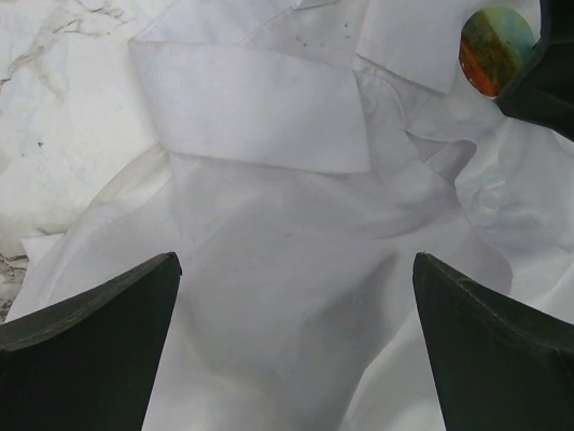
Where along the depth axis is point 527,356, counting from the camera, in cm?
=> 7.0 cm
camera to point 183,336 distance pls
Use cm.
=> 18.2 cm
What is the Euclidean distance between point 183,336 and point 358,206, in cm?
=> 9.7 cm
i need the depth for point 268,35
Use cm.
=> 20.1 cm
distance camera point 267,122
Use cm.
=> 19.4 cm
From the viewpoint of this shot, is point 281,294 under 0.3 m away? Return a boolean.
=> true
